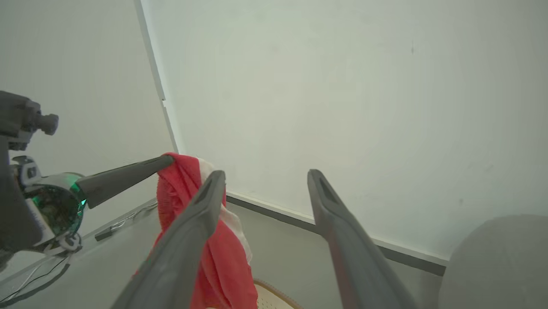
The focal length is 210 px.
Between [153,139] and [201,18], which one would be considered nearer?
[201,18]

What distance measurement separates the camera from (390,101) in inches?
19.83

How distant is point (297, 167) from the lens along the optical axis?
740mm

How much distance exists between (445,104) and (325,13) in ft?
1.18

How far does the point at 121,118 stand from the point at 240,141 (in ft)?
1.56

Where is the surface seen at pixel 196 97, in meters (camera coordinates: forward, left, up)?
(0.921, 0.343, 0.326)

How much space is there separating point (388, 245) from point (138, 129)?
102.3cm

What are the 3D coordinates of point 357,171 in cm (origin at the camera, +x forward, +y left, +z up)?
(61.3, -24.6, 0.0)

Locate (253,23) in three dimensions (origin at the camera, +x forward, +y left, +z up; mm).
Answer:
(647, 64, 463)

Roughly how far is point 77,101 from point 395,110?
97.6 centimetres

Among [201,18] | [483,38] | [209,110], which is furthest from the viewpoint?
[209,110]

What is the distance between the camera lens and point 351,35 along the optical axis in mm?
504

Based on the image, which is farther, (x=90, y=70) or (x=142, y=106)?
(x=142, y=106)

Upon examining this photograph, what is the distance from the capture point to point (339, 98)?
0.57 metres

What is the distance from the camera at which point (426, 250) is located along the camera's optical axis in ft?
1.86

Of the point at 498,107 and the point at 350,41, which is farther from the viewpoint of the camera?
the point at 350,41

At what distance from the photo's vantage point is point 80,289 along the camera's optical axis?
58.2 cm

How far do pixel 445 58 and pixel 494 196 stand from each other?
321mm

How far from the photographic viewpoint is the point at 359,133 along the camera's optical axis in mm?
575

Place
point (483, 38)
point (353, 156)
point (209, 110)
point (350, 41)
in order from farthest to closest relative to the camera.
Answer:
point (209, 110), point (353, 156), point (350, 41), point (483, 38)

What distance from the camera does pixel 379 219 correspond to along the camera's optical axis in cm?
62.4

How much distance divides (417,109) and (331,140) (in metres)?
0.23

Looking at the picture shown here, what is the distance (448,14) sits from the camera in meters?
0.39
